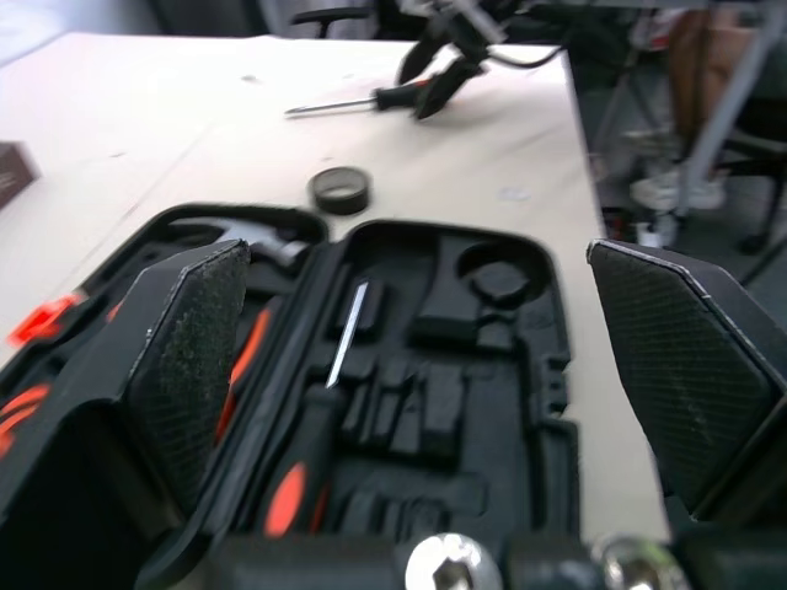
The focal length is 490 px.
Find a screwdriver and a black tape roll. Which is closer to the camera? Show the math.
Screwdriver: at (293, 503), depth ≈ 20.5 cm
Black tape roll: at (340, 191), depth ≈ 39.2 cm
Depths: 20.5 < 39.2
Closer: screwdriver
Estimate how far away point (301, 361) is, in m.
0.252
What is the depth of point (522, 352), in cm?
26.7
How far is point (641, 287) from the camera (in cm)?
8.1
